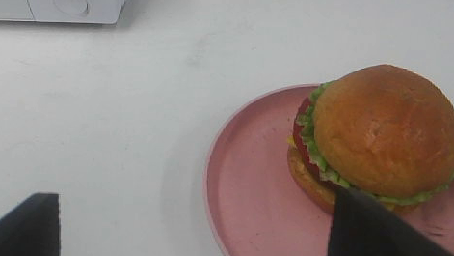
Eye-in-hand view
Q1. Suppose the left side of the image were blacked out. Would the burger be hidden?
A1. no

Q2. To set a sponge in the same half of the image as the burger, should the robot put it in the left or right half?
A2. right

